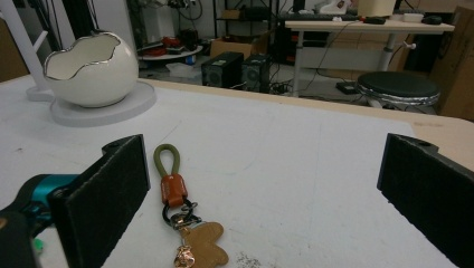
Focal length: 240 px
object width the white eggshell bowl: 0.13 m
3D distance between the white eggshell bowl seen at (91, 70) and the keychain seen at (199, 254): 0.29 m
the white eggshell bowl/the keychain closer to camera: the keychain
